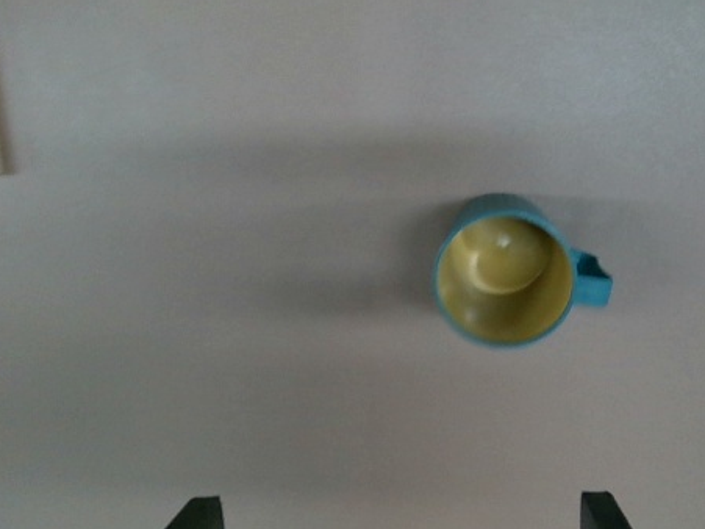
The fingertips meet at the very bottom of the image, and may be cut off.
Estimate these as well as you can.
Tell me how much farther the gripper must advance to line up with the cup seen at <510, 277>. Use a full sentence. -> In the gripper's forward direction, the gap from the tips to the cup seen at <510, 277> measures 0.282 m.
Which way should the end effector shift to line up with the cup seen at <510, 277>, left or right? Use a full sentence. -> Compared with the jaws, the cup seen at <510, 277> is off to the right.
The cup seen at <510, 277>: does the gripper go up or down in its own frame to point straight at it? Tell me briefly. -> The gripper should go up.
